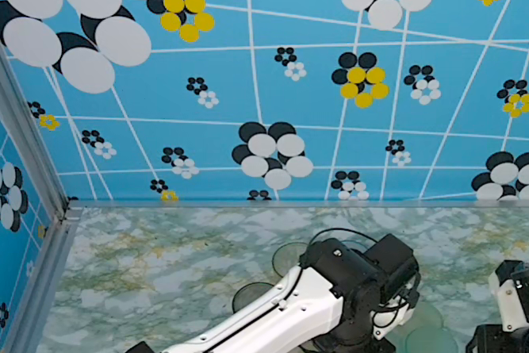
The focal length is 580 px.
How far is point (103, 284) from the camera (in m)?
1.103
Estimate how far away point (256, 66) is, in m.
1.036
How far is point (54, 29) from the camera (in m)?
0.969
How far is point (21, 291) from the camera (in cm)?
113.9
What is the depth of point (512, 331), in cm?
72.4
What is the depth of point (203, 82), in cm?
105.5
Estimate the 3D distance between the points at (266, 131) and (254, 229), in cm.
19.8
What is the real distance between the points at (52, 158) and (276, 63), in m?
0.507
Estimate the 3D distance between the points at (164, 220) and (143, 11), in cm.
41.5
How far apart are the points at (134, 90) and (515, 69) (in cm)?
68.8
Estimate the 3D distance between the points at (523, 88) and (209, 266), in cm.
67.1
